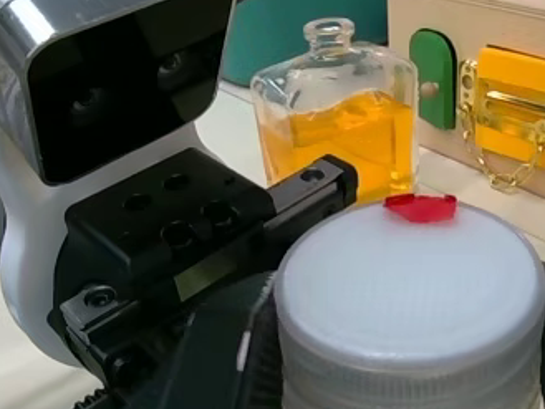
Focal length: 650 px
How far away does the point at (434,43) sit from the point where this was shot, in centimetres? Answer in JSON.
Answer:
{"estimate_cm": 47.1}
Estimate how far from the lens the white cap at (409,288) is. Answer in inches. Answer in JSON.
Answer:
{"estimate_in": 3.4}
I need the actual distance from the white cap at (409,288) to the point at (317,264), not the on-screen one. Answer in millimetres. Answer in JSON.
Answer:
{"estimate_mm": 15}
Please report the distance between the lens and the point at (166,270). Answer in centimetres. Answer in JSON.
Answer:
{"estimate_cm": 13.3}
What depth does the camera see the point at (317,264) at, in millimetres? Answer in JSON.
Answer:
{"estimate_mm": 93}
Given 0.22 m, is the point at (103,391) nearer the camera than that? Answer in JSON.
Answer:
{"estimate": true}
